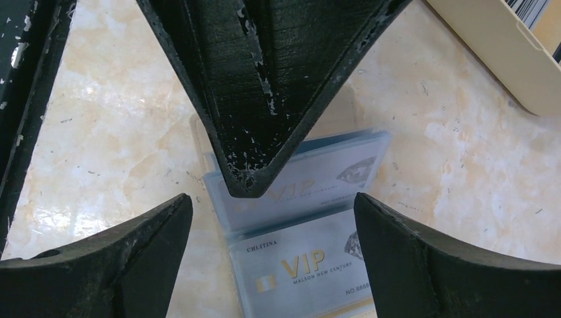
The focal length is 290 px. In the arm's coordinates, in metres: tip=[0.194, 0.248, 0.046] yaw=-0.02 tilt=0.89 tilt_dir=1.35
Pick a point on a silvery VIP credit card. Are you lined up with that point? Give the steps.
Silvery VIP credit card: at (298, 264)
Where the gripper would land if it went straight down: (260, 192)
Gap right in the picture ~ 0.020 m
Gap up in the picture ~ -0.043 m
Picture right, in the arm's axes = (cos(yaw), sin(yaw)) = (cos(-0.02), sin(-0.02)) = (1.000, -0.020)
Picture up, in the arm's axes = (-sin(yaw), cos(yaw)) = (0.020, 1.000)
Move = gap right * picture right + gap up * picture up = 0.020 * (1.000, -0.020) + (-0.043) * (0.020, 1.000) = (0.019, -0.043) m
New position = tip + move = (0.194, 0.248) + (0.019, -0.043) = (0.213, 0.205) m
Length of the move = sqrt(0.019**2 + (-0.043)**2) = 0.047 m
Lined up (within 0.02 m)? 0.047 >= 0.02, so no
